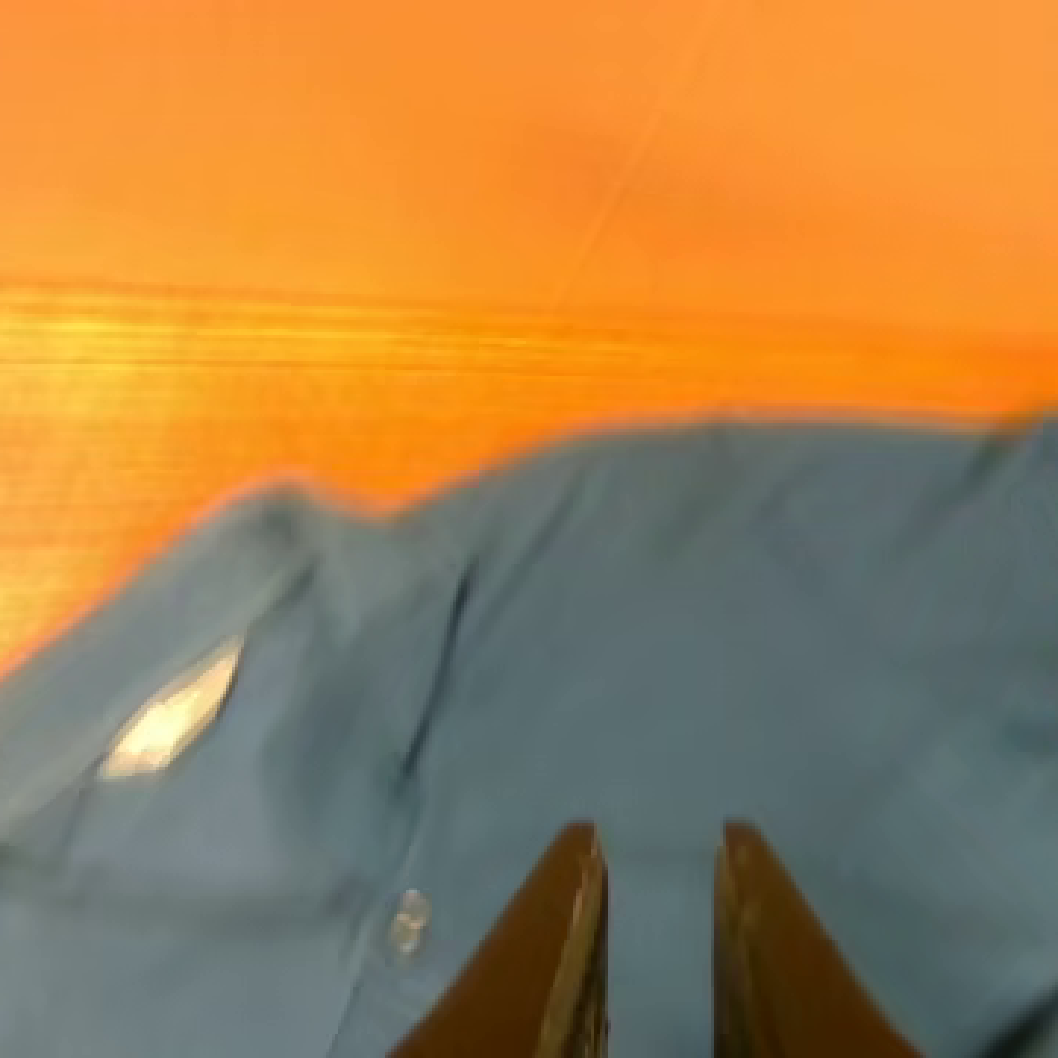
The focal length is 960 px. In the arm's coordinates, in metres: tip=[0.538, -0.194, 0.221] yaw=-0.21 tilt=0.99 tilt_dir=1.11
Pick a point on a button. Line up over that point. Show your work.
Button: pixel (409, 918)
Spot straight below the gripper: (392, 980)
Gap right in the picture ≈ 0.003 m
Gap up in the picture ≈ 0.018 m
Picture right, in the arm's axes = (cos(yaw), sin(yaw)) = (cos(-0.21), sin(-0.21)) = (0.978, -0.208)
Picture up, in the arm's axes = (-sin(yaw), cos(yaw)) = (0.208, 0.978)
Move = gap right × picture right + gap up × picture up = 0.003 × (0.978, -0.208) + 0.018 × (0.208, 0.978) = (0.007, 0.017) m
Goal = tip + move = (0.538, -0.194) + (0.007, 0.017) = (0.545, -0.177) m
Length of the move = √(0.007² + 0.017²) = 0.018 m
Lined up already (within 0.02 m)? 0.018 < 0.02, so yes
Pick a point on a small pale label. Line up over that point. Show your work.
Small pale label: pixel (168, 715)
Spot straight below the gripper: (392, 980)
Gap right in the picture ≈ -0.077 m
Gap up in the picture ≈ 0.073 m
Picture right, in the arm's axes = (cos(yaw), sin(yaw)) = (cos(-0.21), sin(-0.21)) = (0.978, -0.208)
Picture up, in the arm's axes = (-sin(yaw), cos(yaw)) = (0.208, 0.978)
Move = gap right × picture right + gap up × picture up = -0.077 × (0.978, -0.208) + 0.073 × (0.208, 0.978) = (-0.060, 0.087) m
Goal = tip + move = (0.538, -0.194) + (-0.060, 0.087) = (0.478, -0.107) m
Length of the move = √((-0.060)² + 0.087²) = 0.106 m
Lined up already (within 0.02 m)? 0.106 ≥ 0.02, so no
